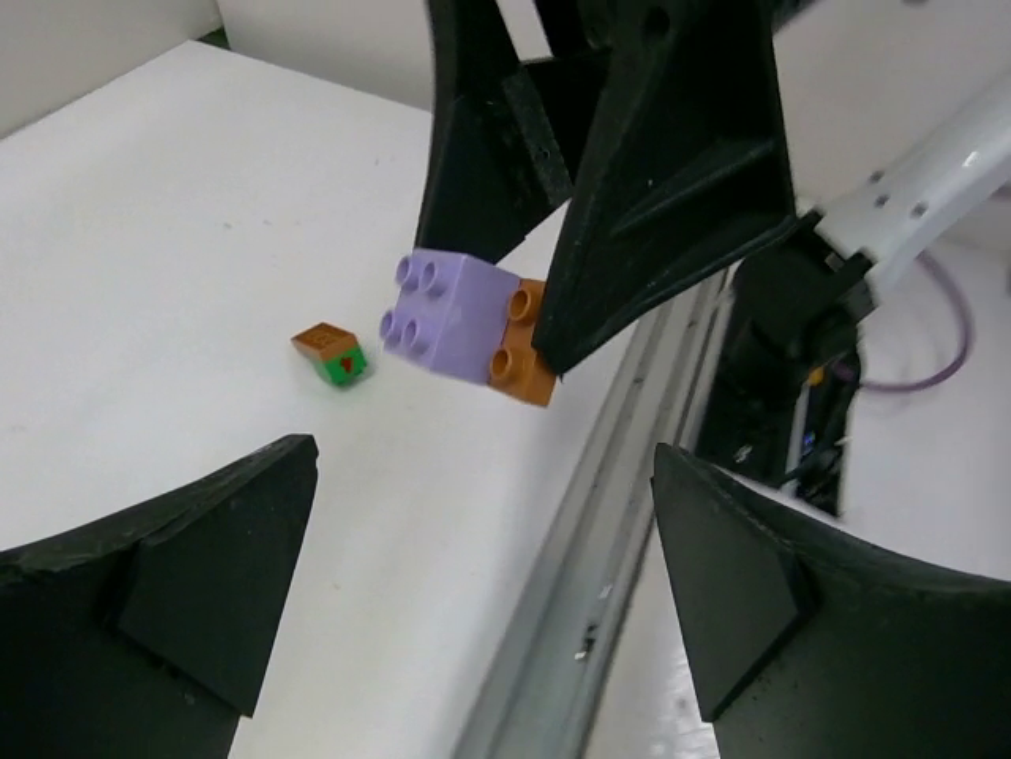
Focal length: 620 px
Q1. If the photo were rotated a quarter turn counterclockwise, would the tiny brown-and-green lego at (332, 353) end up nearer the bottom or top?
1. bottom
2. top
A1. 1

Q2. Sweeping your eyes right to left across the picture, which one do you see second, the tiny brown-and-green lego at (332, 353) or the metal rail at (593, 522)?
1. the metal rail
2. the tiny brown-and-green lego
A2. 2

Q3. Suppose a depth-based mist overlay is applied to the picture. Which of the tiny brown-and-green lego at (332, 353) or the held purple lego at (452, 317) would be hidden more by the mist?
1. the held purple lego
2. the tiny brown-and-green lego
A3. 2

